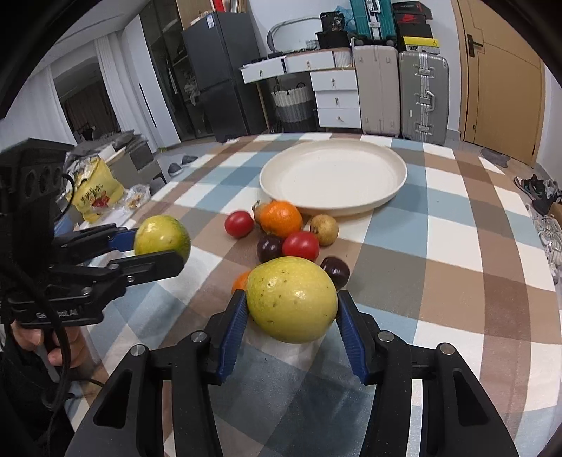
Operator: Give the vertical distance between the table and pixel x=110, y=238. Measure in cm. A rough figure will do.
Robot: 9
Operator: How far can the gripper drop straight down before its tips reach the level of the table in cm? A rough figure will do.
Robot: 4
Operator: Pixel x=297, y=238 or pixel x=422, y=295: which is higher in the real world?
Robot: pixel x=297, y=238
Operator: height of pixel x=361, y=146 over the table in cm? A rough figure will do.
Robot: 2
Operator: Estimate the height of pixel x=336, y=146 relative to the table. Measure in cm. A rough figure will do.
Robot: 2
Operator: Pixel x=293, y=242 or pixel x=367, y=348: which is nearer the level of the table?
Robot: pixel x=293, y=242
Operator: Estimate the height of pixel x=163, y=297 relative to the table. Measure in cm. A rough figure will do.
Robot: 0
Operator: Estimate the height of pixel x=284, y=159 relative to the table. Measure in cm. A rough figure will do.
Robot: 2
